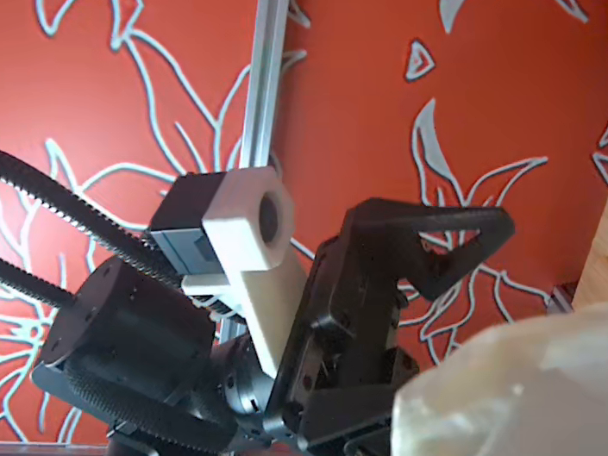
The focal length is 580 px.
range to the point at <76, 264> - 29 inches
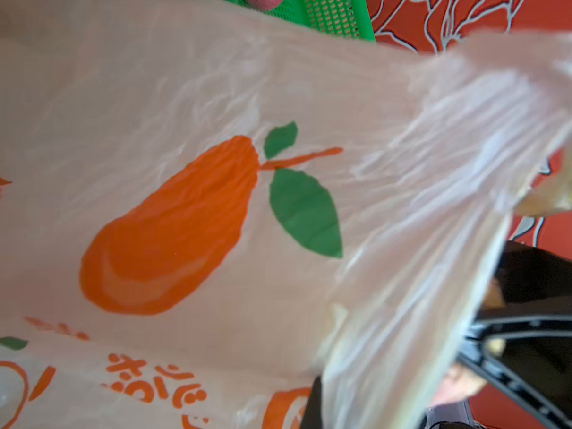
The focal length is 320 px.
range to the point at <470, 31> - 22 inches
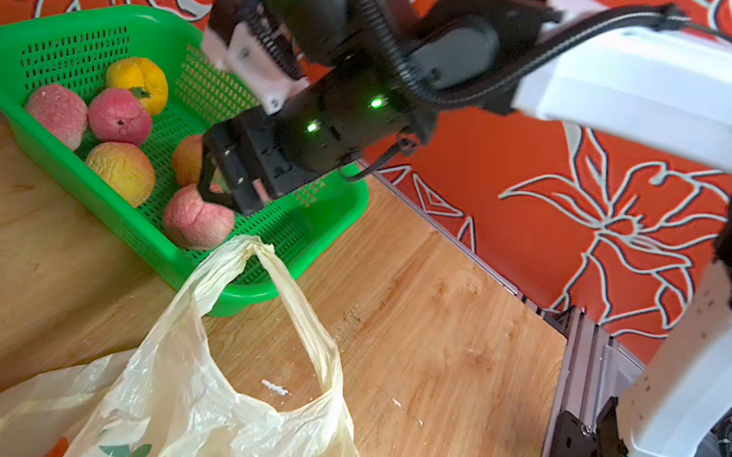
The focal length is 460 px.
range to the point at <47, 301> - 16 inches
